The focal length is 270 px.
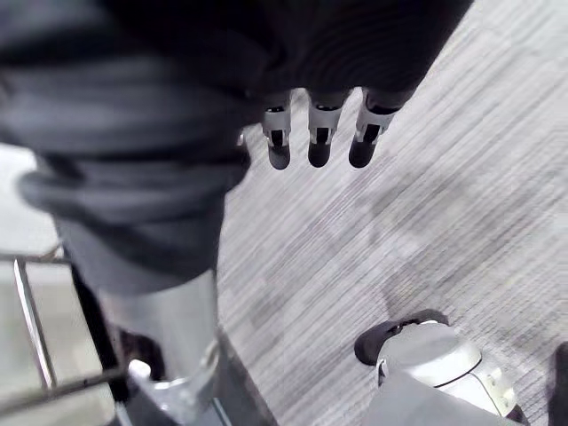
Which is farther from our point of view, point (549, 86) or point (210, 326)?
point (549, 86)

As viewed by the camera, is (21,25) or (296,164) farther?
(296,164)

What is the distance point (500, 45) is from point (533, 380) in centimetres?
66.3

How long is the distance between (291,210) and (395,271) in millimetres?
279

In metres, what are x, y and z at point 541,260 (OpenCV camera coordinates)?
(0.483, 0.068, 0.485)

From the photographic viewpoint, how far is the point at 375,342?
510mm

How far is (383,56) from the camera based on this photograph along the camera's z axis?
65 mm

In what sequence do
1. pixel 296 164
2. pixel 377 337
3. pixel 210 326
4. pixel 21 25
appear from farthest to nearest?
pixel 296 164
pixel 377 337
pixel 210 326
pixel 21 25

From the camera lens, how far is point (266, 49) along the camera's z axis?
2.28 inches

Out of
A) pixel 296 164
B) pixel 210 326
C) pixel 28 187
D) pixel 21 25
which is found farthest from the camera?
pixel 296 164

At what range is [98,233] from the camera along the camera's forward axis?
0.08 meters

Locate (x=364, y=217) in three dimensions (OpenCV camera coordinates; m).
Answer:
(0.199, -0.013, 0.615)

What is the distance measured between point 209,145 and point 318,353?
0.62m

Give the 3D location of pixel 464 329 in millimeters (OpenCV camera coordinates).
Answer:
(353, 201, 506)

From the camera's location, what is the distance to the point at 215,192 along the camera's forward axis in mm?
71

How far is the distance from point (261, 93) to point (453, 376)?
27.6cm

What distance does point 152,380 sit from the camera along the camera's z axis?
0.386ft

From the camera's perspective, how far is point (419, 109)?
615mm

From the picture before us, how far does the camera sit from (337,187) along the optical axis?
65.3 cm

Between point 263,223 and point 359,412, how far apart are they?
0.47 metres

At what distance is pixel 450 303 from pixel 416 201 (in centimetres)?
21.6

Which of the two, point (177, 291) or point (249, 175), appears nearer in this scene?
point (177, 291)

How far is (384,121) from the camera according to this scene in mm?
125
